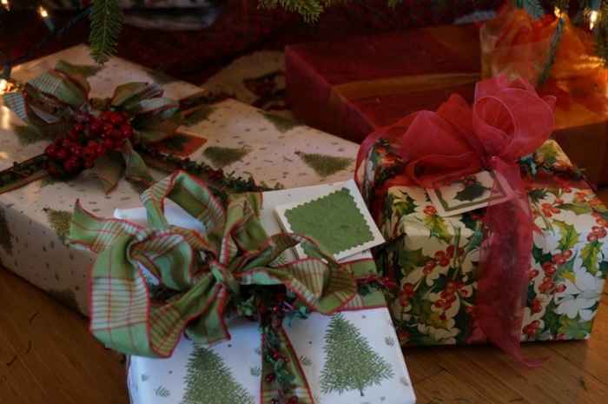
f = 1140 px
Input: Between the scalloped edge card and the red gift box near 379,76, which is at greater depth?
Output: The red gift box
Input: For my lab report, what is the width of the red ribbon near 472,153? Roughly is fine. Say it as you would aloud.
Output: Fifteen centimetres
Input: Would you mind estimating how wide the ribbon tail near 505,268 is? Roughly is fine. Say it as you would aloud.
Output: Four centimetres
